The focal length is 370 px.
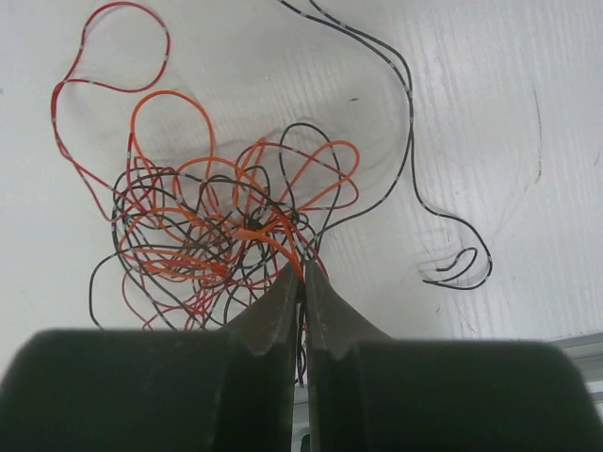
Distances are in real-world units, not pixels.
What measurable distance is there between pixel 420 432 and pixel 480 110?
21.2 cm

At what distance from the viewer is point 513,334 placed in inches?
9.77

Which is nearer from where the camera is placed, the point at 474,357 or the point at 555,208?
the point at 474,357

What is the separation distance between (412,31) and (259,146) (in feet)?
0.34

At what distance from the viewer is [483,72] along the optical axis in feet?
0.66

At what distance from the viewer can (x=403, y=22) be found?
0.20 metres

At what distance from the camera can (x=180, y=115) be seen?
0.740ft

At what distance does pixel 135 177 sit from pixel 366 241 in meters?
0.16

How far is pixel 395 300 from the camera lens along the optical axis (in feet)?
0.83

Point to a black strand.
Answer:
(411, 120)

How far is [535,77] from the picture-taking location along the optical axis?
0.651ft

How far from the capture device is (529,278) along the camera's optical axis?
0.775 feet

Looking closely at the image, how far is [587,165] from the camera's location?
211 mm

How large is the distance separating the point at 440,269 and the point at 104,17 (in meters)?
0.25

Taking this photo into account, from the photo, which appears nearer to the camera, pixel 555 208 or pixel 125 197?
pixel 555 208

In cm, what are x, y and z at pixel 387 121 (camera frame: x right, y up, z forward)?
(4.6, 5.9, 21.3)

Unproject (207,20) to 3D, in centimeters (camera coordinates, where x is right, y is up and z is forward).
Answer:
(-5.6, 11.4, 20.7)
